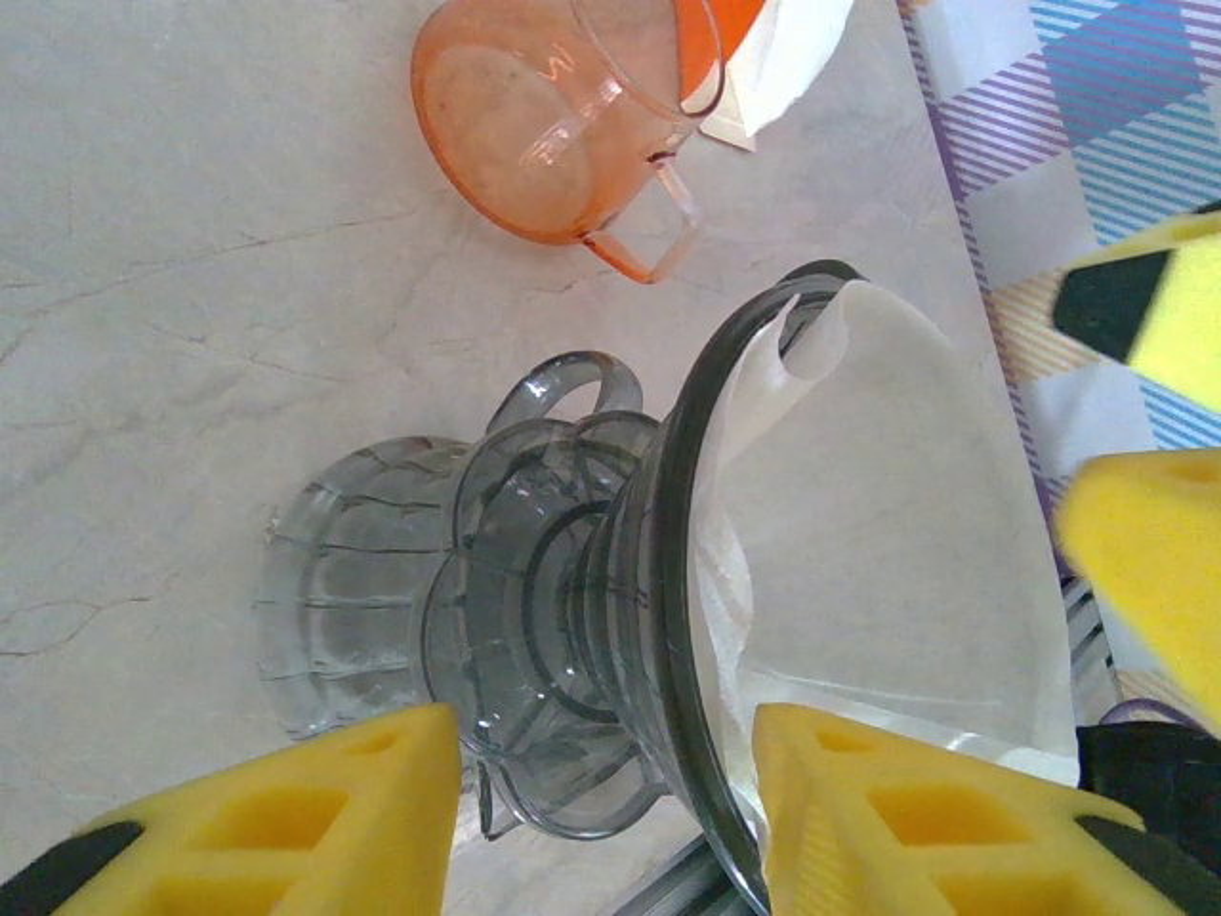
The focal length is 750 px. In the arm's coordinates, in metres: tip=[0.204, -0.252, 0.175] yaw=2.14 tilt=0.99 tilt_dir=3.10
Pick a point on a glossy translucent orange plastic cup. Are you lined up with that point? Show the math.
Glossy translucent orange plastic cup: pixel (554, 104)
Where the gripper would land if it went straight down: (228, 719)
Offset right in the picture ~ 0.099 m
Offset up in the picture ~ 0.261 m
Picture right, in the arm's axes = (cos(yaw), sin(yaw)) = (cos(2.14), sin(2.14)) = (-0.539, 0.842)
Picture up, in the arm's axes = (-sin(yaw), cos(yaw)) = (-0.842, -0.539)
Move = offset right * picture right + offset up * picture up = 0.099 * (-0.539, 0.842) + 0.261 * (-0.842, -0.539) = (-0.273, -0.057) m
Goal = tip + move = (0.204, -0.252) + (-0.273, -0.057) = (-0.069, -0.309) m
Distance to move = sqrt((-0.273)**2 + (-0.057)**2) = 0.279 m
Lined up (within 0.02 m)? 0.279 >= 0.02, so no
